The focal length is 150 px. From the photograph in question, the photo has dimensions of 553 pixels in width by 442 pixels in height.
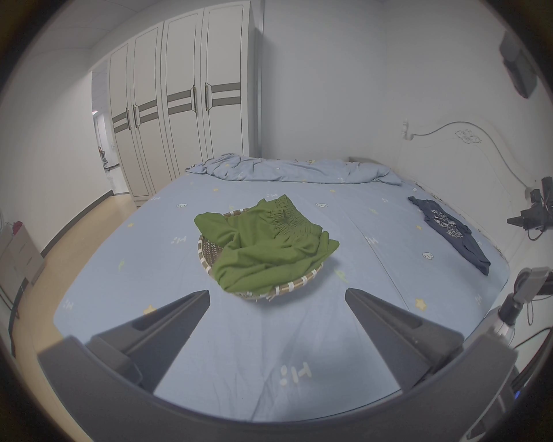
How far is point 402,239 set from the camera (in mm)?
443

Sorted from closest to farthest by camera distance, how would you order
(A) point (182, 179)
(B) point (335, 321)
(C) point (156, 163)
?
(B) point (335, 321) < (A) point (182, 179) < (C) point (156, 163)

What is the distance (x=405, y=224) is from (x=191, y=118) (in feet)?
5.530

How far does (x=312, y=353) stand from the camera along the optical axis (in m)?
0.198

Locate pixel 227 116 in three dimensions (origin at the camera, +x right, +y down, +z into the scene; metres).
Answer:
(-0.421, -0.889, 1.061)

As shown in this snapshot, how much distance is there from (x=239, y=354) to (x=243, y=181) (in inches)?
31.33

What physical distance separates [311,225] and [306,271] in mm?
124

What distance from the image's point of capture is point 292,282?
23.7cm

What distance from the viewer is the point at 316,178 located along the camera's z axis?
866 mm

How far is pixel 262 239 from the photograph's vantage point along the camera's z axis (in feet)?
1.180

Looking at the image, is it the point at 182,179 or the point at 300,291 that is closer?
the point at 300,291

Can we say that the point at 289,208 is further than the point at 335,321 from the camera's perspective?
Yes

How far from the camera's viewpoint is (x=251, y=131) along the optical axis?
4.359ft

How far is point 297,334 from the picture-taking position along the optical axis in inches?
8.97

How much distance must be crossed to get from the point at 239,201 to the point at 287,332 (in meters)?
0.531

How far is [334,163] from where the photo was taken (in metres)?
1.027

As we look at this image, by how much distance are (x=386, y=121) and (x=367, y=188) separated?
134.3 centimetres

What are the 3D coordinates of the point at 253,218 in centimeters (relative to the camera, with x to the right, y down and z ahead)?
(-5.9, -0.6, 38.2)

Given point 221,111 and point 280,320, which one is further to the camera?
point 221,111

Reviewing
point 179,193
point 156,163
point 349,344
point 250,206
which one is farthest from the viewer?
point 156,163

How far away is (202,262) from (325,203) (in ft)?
1.795

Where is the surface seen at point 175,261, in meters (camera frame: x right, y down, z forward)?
(-0.278, 0.110, 0.350)

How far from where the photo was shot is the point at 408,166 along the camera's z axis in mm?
1113
